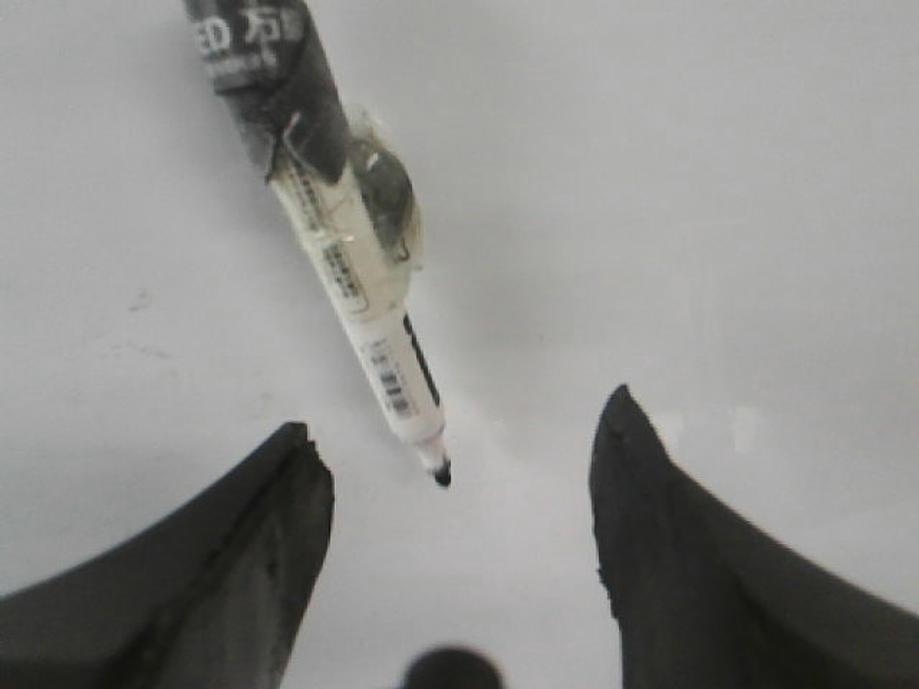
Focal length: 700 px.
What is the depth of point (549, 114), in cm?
16.0
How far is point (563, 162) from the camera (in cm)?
16.6
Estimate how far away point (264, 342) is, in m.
0.183
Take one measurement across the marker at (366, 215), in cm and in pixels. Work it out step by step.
Physical span ~ 2.8 cm
Edge pixels: (304, 249), (412, 192)
Span in the image = sqrt((412 - 304)**2 + (249 - 192)**2) = 122 px
